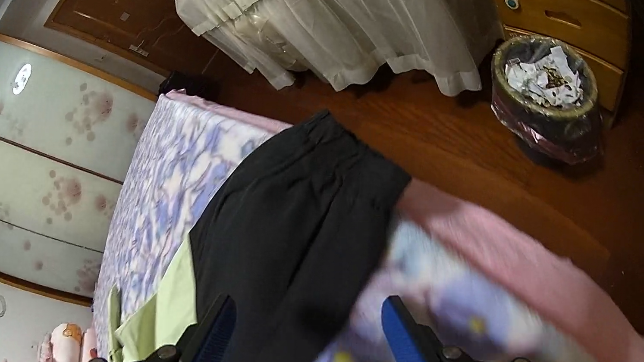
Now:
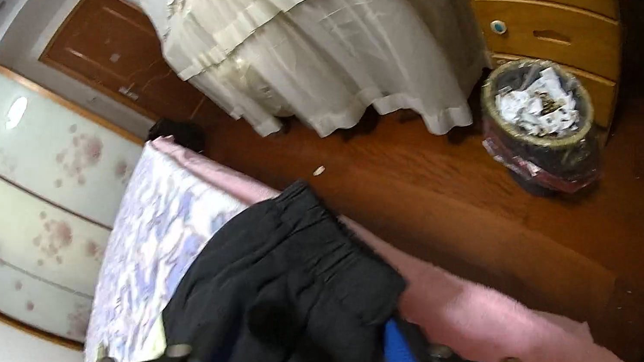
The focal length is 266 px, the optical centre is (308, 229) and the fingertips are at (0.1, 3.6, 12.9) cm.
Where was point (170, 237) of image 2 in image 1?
[197, 168]
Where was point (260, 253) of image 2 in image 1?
[289, 162]
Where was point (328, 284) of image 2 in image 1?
[346, 180]
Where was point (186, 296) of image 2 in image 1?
[219, 207]
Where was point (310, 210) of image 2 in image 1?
[332, 129]
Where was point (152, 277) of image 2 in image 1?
[175, 208]
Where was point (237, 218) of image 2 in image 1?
[268, 141]
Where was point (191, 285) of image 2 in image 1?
[225, 196]
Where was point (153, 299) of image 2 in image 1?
[177, 227]
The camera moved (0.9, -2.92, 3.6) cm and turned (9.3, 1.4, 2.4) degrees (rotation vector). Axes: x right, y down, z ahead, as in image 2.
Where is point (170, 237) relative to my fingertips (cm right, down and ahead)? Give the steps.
Same point in image 1: (197, 168)
Lens distortion: too large to triangulate
Depth by eye ≈ 28.1 cm
Right of the camera ≈ -16.2 cm
Down from the camera ≈ 1.0 cm
Offset = (right, down, depth) - fingertips = (-16.2, 1.0, 28.1) - (0.1, 3.6, 12.9) = (-16.3, -2.6, 15.2) cm
Would the fingertips close on that exact spot? no
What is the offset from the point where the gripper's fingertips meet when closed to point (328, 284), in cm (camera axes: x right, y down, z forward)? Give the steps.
Same point in image 1: (346, 180)
Lens distortion: small
Without the rotation = (346, 180) rotated by (-9.3, -1.4, -2.4) degrees = (338, 222)
Disparity in y = 222 - 284 = -62 px
Pixels from centre = 222 - 229 = -7 px
Depth = (focal length · move down - pixels from centre · move ahead) / disparity = (266 · (-2.92) - (-7) · 3.6) / (-62) = (-776.72 - (-25.2)) / (-62) = -751.52 / (-62) = 12.1 cm
Right of the camera = (x - centre x) · depth / focal length = (328 - 308) · 12.1 / 266 = 0.9 cm
Down from the camera = (y - centre y) · depth / focal length = (284 - 229) · 12.1 / 266 = 2.5 cm
Offset = (right, down, depth) - fingertips = (0.9, 2.5, 12.1) - (0.1, 3.6, 12.9) = (0.8, -1.1, -0.8) cm
Would the fingertips close on that exact spot? maybe
